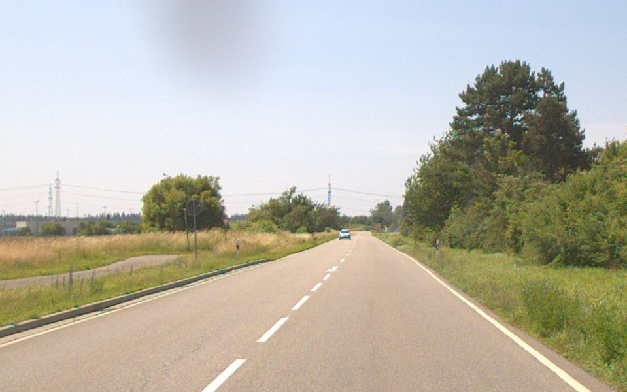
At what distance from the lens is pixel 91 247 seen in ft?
186

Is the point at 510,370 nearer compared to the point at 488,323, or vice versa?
the point at 510,370

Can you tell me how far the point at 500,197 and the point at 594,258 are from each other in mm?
28765

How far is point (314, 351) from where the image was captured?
13.3 metres

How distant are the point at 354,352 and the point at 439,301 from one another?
31.3 ft

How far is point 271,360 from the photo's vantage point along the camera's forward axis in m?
12.4

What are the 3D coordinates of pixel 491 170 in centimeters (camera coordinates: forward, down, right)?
(7564, -176, 1287)

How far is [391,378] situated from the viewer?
1080cm

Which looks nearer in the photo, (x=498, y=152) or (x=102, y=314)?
(x=102, y=314)

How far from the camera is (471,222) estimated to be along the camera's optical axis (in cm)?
7382

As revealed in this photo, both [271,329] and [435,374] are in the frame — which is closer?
[435,374]

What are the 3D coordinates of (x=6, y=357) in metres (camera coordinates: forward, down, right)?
(13.87, 1.98, -3.92)

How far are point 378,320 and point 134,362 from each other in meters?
5.96

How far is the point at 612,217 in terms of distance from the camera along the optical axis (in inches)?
1171

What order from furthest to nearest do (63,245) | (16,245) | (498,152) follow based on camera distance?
1. (498,152)
2. (63,245)
3. (16,245)

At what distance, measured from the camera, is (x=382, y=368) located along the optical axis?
11582 millimetres

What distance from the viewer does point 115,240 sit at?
71731mm

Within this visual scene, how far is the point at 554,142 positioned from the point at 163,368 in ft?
195

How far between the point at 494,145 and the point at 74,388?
215 ft

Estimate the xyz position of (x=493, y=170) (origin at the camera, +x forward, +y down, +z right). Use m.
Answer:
(74.72, -1.78, 12.89)

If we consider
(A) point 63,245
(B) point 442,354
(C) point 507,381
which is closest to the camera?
(C) point 507,381

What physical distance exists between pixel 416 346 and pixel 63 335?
6.01m

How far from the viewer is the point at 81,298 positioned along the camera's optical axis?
954 inches
